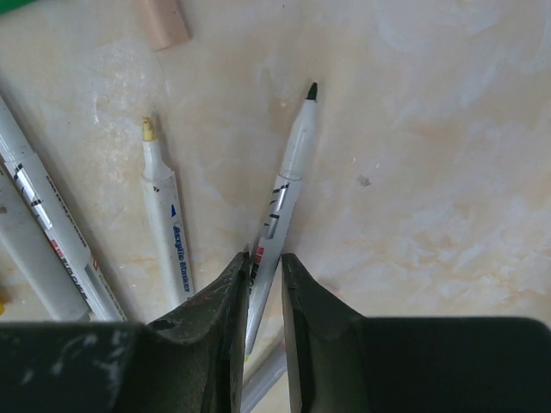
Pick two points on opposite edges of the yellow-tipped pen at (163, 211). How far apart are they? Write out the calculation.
True size ≈ 1.2 cm
Opposite edges: (148, 214), (179, 209)
Size in pixels = √((179 - 148)² + (214 - 209)²) = 31 px
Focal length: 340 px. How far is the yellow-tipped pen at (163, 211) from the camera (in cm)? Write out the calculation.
Depth = focal length × true size / size in pixels = 340 × 1.2 / 31 = 13.2 cm
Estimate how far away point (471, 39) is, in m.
0.122
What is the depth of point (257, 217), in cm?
14.3
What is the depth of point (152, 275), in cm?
14.9
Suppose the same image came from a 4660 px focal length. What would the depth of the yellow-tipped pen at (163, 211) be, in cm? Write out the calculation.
Depth = focal length × true size / size in pixels = 4660 × 1.2 / 31 = 180.4 cm
